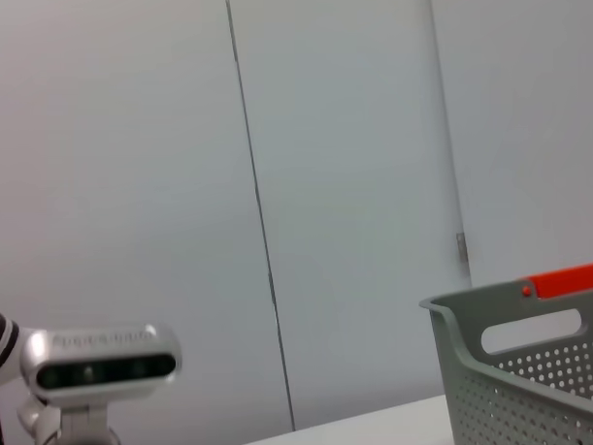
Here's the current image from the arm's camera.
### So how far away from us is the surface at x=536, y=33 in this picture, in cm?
72.7

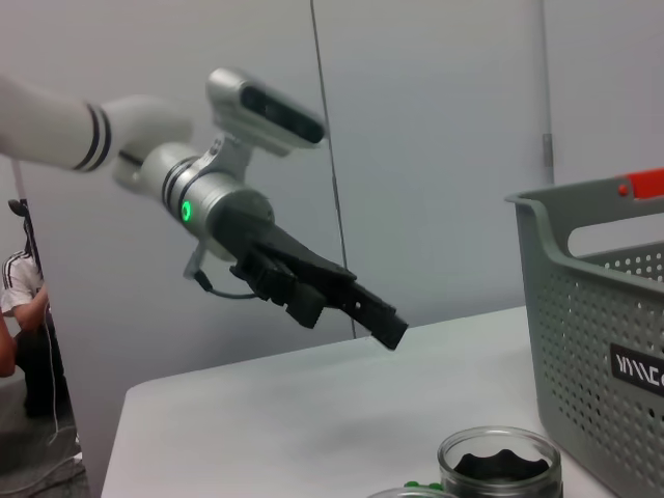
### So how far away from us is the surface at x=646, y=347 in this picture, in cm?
37.1

